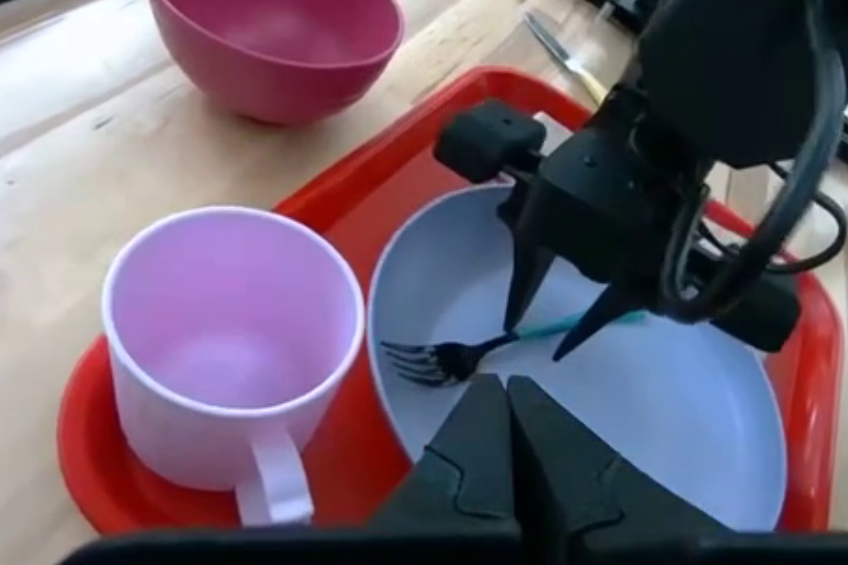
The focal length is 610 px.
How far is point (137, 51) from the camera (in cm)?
39.2
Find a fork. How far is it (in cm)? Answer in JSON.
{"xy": [439, 365], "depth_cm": 31.7}
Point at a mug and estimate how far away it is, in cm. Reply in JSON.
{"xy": [235, 314], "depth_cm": 27.0}
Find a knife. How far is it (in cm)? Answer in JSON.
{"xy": [569, 62], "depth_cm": 59.1}
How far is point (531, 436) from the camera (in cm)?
8.1
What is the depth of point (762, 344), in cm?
26.9
